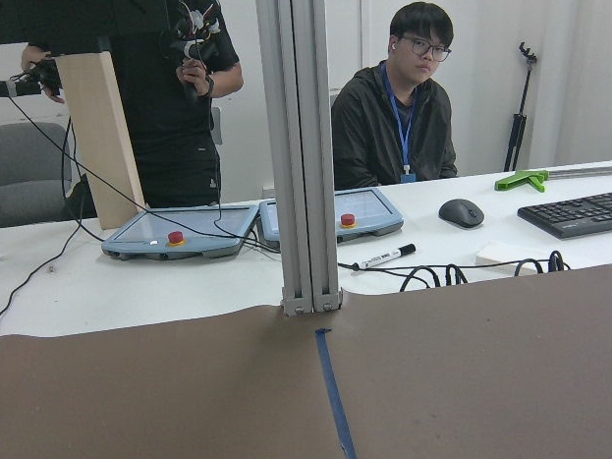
Tell me how far it is between the surface at (12, 440) and the surface at (172, 154). (in cm) Roughly is fine.
108 cm.
Tell me how far it is between the surface at (379, 31) and the surface at (382, 278). (in cm) Roughly is fine.
188 cm.
Tell me how far it is between the surface at (430, 395) and the surface at (553, 96). (in cm) Roughly is fine.
239 cm.
which one closer to camera, the surface at (430, 395) or the surface at (172, 154)?
The surface at (430, 395).
Looking at this photo, what's the depth of the surface at (553, 96)? (in cm) Roughly is fine.
233 cm.
closer one? the surface at (382, 278) / the surface at (229, 373)
The surface at (229, 373).
I want to know how far the surface at (12, 440) is from the camera. (in cm) Roughly is fine.
40 cm.
